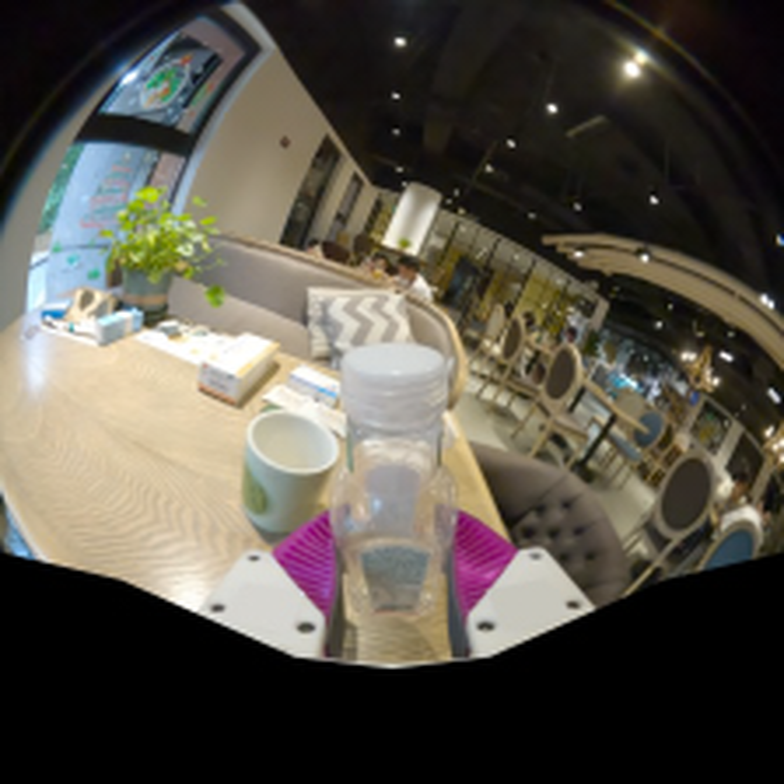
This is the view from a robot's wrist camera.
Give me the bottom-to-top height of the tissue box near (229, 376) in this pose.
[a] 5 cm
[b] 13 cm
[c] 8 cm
[a]

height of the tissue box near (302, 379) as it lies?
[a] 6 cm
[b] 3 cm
[b]

